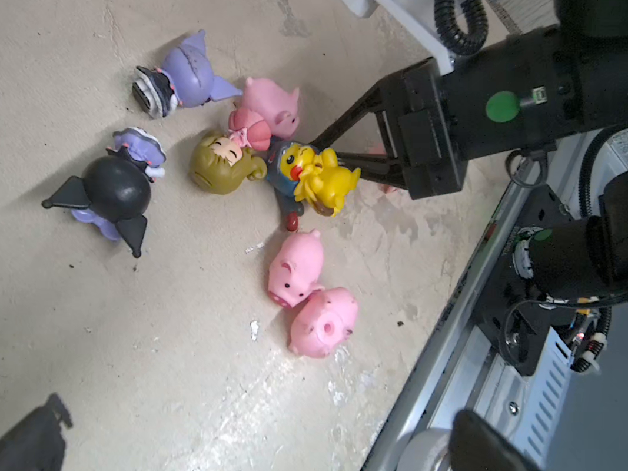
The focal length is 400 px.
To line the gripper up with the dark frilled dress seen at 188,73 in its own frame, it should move 0.039 m left and 0.046 m up.
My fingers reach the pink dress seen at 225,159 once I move 0.017 m left, 0.004 m up and 0.164 m forward.
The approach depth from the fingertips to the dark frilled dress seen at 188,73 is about 0.194 m.
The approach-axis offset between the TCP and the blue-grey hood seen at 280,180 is 0.185 m.
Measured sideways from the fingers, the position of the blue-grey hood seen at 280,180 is 0.019 m right.
